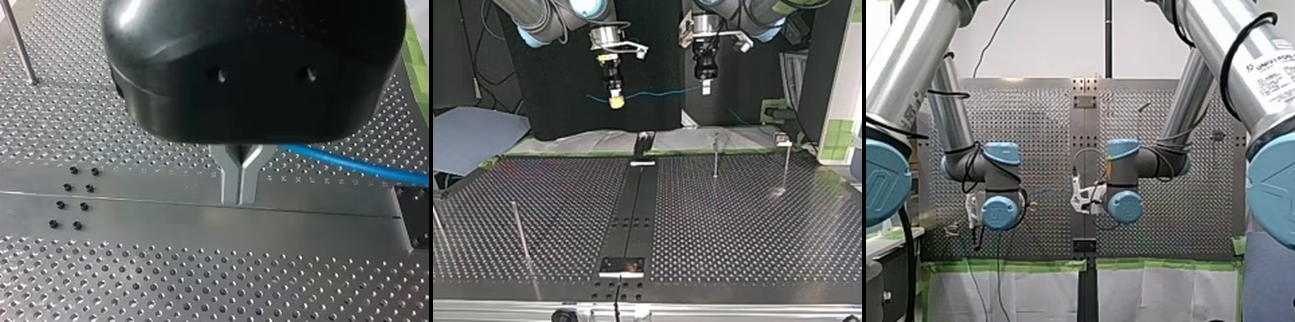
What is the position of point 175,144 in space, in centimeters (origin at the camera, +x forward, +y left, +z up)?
(61.5, 6.0, 2.5)

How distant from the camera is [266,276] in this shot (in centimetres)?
47.4

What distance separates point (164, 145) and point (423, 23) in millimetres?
640

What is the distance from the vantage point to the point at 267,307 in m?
0.449

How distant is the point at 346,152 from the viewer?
0.614 meters

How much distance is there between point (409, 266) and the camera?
0.490m

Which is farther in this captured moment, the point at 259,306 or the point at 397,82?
the point at 397,82

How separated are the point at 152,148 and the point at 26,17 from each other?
472mm

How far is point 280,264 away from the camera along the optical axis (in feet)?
1.593

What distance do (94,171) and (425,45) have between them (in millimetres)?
683

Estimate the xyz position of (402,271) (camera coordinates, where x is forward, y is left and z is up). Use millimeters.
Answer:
(485, -224, -132)

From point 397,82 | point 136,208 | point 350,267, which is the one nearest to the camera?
point 350,267

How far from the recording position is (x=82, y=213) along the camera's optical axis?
525 mm

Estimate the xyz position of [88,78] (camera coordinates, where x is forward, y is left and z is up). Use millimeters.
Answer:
(716, 222, 144)

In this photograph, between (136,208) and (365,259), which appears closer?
(365,259)

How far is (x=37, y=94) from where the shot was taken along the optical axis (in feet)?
2.239

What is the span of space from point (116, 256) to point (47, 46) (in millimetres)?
485

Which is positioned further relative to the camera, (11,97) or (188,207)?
(11,97)

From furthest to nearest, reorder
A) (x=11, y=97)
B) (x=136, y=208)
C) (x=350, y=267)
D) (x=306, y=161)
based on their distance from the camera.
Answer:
(x=11, y=97)
(x=306, y=161)
(x=136, y=208)
(x=350, y=267)

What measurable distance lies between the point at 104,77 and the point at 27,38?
0.672 ft

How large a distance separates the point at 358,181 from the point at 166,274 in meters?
0.298

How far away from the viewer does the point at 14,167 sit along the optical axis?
1.885 ft

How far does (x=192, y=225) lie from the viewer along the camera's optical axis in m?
0.519
